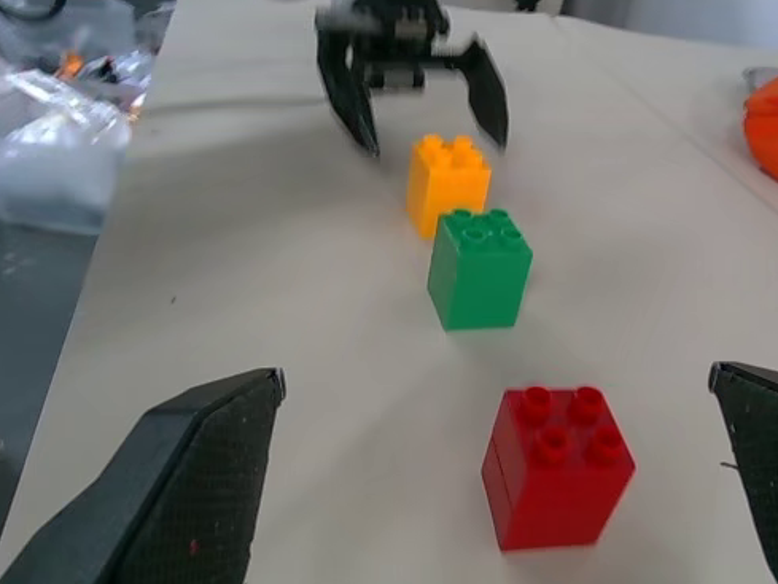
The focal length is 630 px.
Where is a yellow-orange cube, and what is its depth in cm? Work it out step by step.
Location: (447, 180)
Opposite edges: (409, 185), (487, 189)
Size in the image = sqrt((487 - 409)^2 + (189 - 185)^2) = 78 px
Physical size ≈ 4.0 cm
Distance from the camera = focal length * physical size / size in the image = 630 * 4.0 / 78 = 32.3 cm
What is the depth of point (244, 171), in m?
0.34
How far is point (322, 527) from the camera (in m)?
0.19
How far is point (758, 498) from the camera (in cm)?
8.9
